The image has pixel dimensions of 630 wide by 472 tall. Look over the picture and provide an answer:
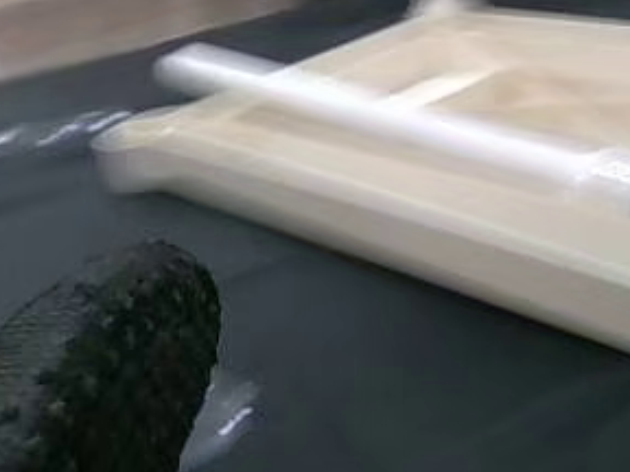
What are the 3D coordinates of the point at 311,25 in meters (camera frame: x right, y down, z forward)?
(-0.002, -0.212, 0.880)

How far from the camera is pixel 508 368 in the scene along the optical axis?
357 mm

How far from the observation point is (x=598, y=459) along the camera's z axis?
0.994 ft

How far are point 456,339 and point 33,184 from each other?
35.6 centimetres

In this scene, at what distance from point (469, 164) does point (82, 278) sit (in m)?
0.385

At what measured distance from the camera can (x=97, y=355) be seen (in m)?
0.076

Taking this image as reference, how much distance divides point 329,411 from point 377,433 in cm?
2.6

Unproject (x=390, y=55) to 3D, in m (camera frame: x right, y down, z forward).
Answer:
(0.062, -0.148, 0.709)

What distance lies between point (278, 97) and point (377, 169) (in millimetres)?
122

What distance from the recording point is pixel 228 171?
530mm

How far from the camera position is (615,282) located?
1.129 ft

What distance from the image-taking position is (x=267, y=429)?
0.354 meters

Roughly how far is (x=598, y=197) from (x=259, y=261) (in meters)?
0.181

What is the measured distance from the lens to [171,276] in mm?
93

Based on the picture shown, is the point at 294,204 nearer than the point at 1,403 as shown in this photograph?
No

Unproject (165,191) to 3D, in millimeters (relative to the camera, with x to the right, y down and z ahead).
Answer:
(-93, -29, 575)

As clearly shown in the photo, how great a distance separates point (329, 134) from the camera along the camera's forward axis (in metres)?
0.529

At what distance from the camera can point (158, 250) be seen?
98 mm

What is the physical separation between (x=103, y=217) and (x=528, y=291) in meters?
0.286
